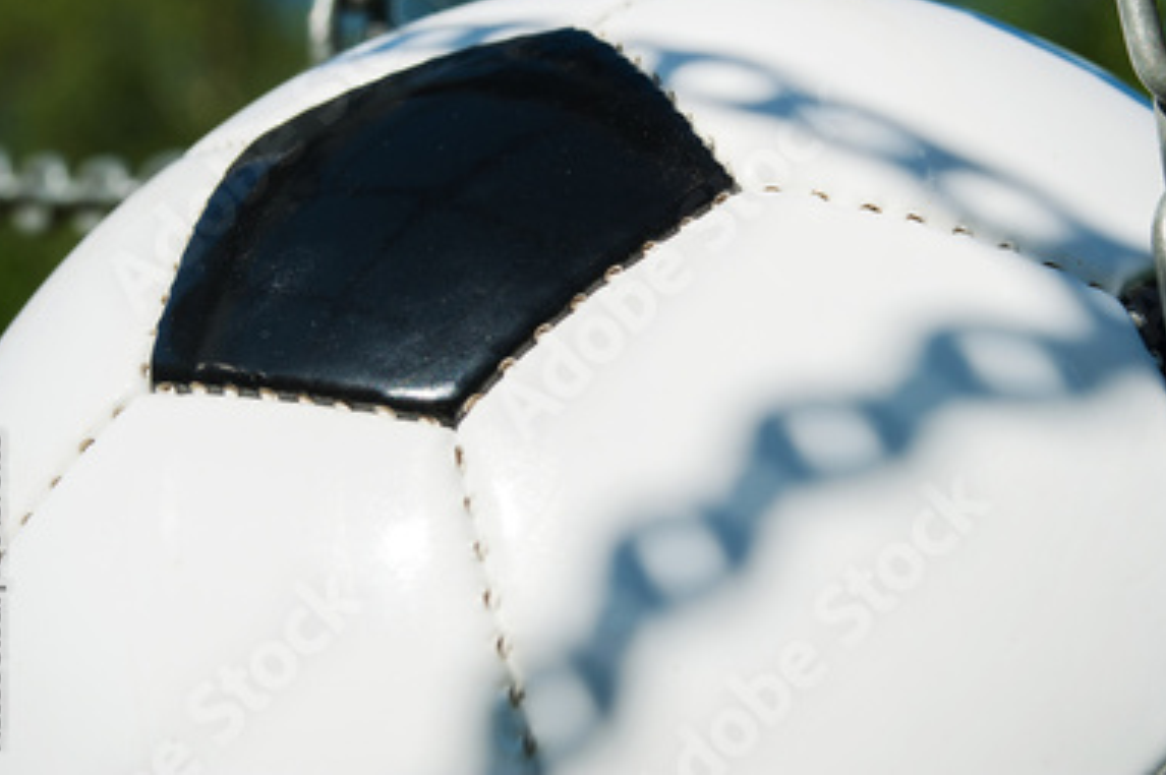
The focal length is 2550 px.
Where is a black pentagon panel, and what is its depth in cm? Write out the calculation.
Position in the image: (428, 227)
Edge pixels: (154, 355), (673, 111)
Apparent size = √((673 − 154)² + (355 − 111)²) = 573 px
Real size ≈ 6.6 cm
Depth = focal length × real size ÷ apparent size = 2550 × 6.6 ÷ 573 = 29.4 cm
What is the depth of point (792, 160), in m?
0.295
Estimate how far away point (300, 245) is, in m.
0.295
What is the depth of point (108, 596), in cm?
28.4
